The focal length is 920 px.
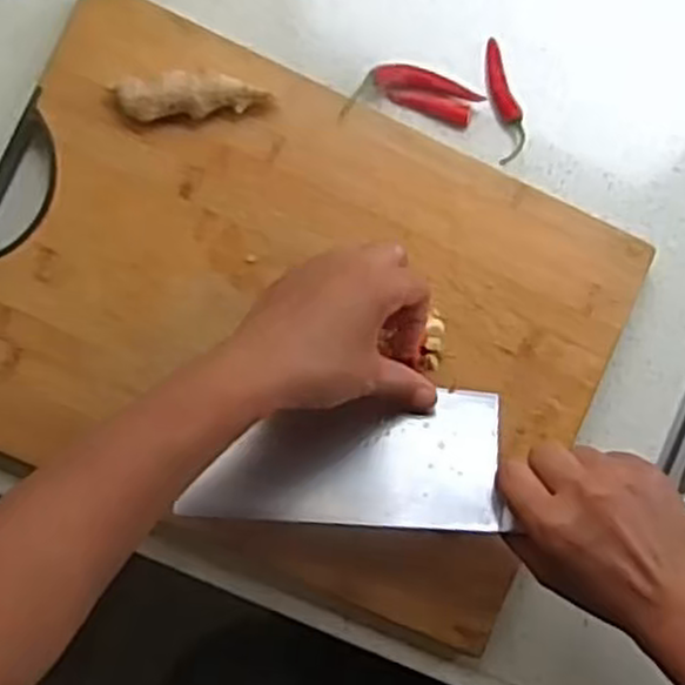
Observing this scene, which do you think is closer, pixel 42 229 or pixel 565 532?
pixel 565 532

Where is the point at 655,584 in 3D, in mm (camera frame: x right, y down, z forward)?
(156, 121, 445)

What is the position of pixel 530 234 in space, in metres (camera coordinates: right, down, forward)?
(0.115, -0.066, 0.564)

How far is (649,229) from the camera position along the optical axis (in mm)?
588

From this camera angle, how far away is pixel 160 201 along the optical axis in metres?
0.56

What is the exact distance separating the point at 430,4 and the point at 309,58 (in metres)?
0.09

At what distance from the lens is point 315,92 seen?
0.57 m

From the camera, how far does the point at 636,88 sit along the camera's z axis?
603 millimetres

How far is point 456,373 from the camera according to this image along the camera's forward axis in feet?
1.81

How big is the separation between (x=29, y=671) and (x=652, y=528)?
0.972ft

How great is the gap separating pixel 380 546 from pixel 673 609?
180mm

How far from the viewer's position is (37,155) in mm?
569

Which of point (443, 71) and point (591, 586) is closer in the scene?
point (591, 586)

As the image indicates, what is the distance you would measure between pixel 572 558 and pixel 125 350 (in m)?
0.28

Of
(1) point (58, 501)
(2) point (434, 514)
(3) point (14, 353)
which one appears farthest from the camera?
(3) point (14, 353)

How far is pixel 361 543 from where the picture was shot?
1.796 feet

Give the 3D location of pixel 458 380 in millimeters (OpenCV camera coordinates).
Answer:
(70, 23, 551)

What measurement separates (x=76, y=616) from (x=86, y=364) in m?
0.18

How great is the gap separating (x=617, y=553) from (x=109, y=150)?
362 millimetres

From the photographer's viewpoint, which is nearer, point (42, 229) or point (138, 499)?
point (138, 499)

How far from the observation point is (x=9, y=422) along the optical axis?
0.55 meters

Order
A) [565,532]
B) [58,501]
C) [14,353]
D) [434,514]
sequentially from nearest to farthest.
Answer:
[58,501], [565,532], [434,514], [14,353]

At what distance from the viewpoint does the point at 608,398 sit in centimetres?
57.7
